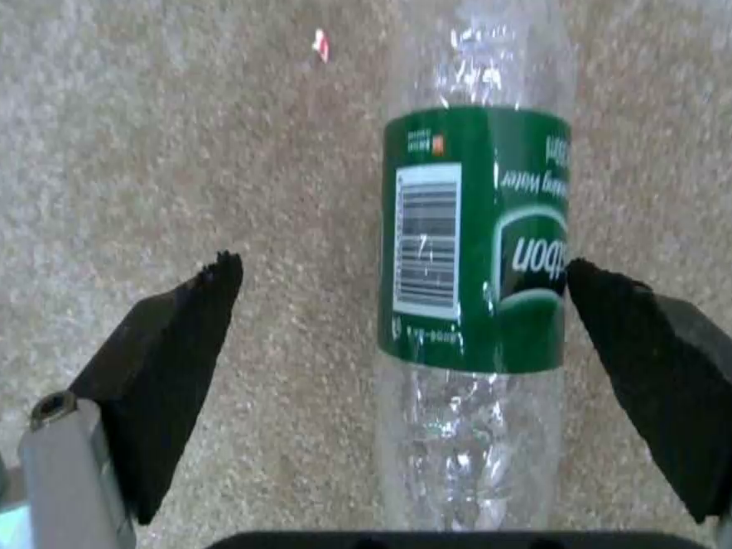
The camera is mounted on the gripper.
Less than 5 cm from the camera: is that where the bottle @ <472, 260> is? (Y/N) N
